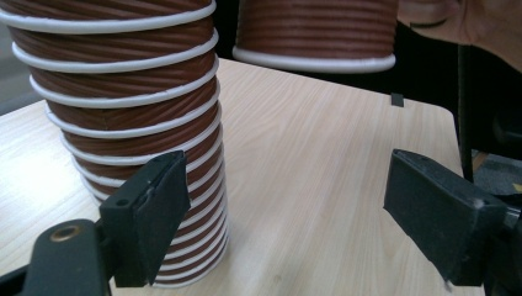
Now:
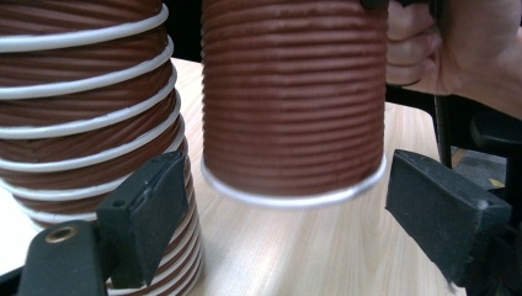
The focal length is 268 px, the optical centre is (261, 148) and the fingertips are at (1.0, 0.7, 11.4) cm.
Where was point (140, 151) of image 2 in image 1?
[188, 126]
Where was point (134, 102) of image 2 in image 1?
[187, 81]
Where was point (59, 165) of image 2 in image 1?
[124, 134]
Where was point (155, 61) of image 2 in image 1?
[205, 46]
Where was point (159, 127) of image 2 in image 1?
[203, 106]
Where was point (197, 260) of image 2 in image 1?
[224, 237]
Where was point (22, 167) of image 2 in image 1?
[95, 133]
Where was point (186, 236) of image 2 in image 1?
[216, 212]
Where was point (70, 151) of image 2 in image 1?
[134, 121]
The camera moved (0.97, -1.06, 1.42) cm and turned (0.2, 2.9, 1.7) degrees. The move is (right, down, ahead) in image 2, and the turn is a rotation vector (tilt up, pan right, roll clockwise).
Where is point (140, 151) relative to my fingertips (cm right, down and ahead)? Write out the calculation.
Match in image 1: (188, 126)
Lens distortion: small
With the camera's turn undone = (188, 126) rotated by (-0.2, -2.9, -1.7) degrees = (173, 129)
Parallax in x = 173 - 140 = 33 px
Pixels from centre = 173 - 261 = -88 px
Depth = (focal length * move right - pixels from centre * move ahead) / parallax = (268 * 0.97 - (-88) * 1.42) / 33 = (259.96 - (-124.96)) / 33 = 384.92 / 33 = 11.7 cm
Right of the camera = (x - centre x) * depth / focal length = (140 - 261) * 11.7 / 268 = -5.3 cm
Down from the camera = (y - centre y) * depth / focal length = (151 - 148) * 11.7 / 268 = 0.1 cm
From the fingertips = (right, down, depth) - fingertips = (-5.3, 0.1, 11.7) - (1.0, 0.7, 11.4) = (-6.3, -0.6, 0.3) cm
Would the fingertips close on that exact spot? no
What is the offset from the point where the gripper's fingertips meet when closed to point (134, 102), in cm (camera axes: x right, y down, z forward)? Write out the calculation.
Match in image 1: (187, 81)
Lens distortion: small
With the camera's turn undone = (187, 81) rotated by (-0.2, -2.9, -1.7) degrees = (170, 83)
Parallax in x = 170 - 134 = 36 px
Pixels from centre = 170 - 261 = -91 px
Depth = (focal length * move right - pixels from centre * move ahead) / parallax = (268 * 0.97 - (-91) * 1.42) / 36 = (259.96 - (-129.22)) / 36 = 389.18 / 36 = 10.8 cm
Right of the camera = (x - centre x) * depth / focal length = (134 - 261) * 10.8 / 268 = -5.1 cm
Down from the camera = (y - centre y) * depth / focal length = (102 - 148) * 10.8 / 268 = -1.9 cm
From the fingertips = (right, down, depth) - fingertips = (-5.1, -1.9, 10.8) - (1.0, 0.7, 11.4) = (-6.1, -2.6, -0.6) cm
Would the fingertips close on that exact spot? no
